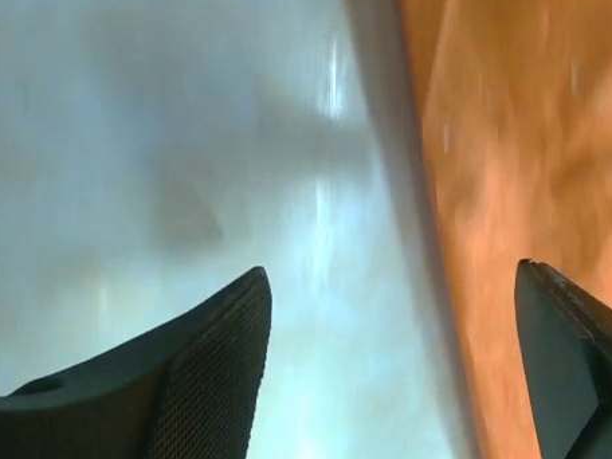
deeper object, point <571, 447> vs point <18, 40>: point <18, 40>
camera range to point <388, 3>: 153 mm
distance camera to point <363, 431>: 222 mm
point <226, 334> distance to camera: 115 mm
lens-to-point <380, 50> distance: 159 mm
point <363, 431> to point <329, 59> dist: 140 mm
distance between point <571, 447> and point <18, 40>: 140 mm
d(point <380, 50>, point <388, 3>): 13 mm
